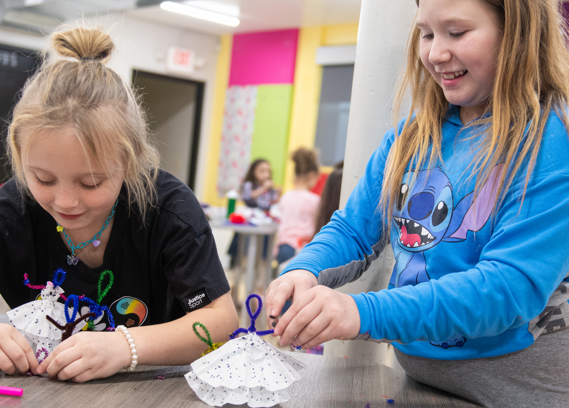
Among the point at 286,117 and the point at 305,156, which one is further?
the point at 286,117

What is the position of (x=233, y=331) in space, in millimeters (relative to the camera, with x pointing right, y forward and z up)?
(-83, 1047, -209)

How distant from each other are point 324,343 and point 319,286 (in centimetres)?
59

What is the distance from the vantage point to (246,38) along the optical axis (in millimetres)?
8409

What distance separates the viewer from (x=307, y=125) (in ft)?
24.9

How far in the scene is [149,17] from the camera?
801cm

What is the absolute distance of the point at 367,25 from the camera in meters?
1.40

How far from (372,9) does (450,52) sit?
48 cm

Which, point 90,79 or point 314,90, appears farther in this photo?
point 314,90

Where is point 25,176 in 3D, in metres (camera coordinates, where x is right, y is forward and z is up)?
(-0.42, 1.03, 0.05)

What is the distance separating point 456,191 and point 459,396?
0.31m

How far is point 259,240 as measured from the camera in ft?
17.2

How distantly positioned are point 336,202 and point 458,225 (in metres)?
2.06

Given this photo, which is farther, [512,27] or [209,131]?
[209,131]

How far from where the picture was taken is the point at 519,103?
3.05 ft

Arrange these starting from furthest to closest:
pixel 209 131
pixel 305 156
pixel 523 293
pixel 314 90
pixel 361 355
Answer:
pixel 209 131 → pixel 314 90 → pixel 305 156 → pixel 361 355 → pixel 523 293

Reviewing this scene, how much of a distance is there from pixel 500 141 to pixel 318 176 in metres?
4.88

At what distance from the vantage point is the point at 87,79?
1020 millimetres

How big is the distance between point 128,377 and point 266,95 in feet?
24.0

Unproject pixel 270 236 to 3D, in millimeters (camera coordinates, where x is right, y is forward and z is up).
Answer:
(-126, 5693, -287)

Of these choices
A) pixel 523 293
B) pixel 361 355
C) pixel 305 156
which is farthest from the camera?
pixel 305 156

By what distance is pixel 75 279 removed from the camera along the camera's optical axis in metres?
1.12

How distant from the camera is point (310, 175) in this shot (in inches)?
207
